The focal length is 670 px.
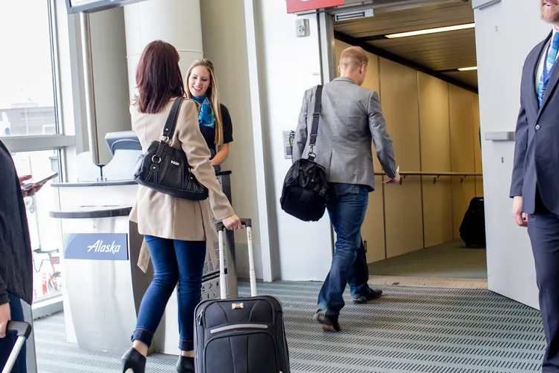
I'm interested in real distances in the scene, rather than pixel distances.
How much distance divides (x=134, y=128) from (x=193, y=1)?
2.59 meters

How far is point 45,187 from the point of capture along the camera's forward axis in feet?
16.8

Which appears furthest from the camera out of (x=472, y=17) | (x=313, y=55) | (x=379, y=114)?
(x=472, y=17)

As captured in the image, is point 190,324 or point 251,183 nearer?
point 190,324

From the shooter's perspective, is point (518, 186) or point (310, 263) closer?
point (518, 186)

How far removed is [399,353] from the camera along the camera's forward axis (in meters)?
3.58

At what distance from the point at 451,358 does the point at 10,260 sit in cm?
238

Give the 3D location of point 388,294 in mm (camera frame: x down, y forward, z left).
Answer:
(775, 4841, -779)

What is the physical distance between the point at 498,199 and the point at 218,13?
8.98 ft

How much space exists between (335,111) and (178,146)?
1474mm

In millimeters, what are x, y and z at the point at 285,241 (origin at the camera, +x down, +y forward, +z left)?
(441, 5455, -51)

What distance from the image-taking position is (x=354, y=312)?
442cm

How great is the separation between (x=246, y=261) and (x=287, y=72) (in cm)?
164

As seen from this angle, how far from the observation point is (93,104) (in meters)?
4.17

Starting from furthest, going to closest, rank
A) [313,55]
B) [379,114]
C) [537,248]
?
[313,55]
[379,114]
[537,248]

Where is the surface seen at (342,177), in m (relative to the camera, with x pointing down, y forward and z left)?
(-0.05, 4.06, -0.38)

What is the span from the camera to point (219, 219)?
9.64ft

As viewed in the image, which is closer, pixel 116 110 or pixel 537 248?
pixel 537 248

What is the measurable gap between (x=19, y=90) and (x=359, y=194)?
9.04ft

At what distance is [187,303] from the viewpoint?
3.08 m

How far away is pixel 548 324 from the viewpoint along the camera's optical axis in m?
2.72

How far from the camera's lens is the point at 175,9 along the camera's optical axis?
17.1 ft

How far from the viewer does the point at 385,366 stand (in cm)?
340
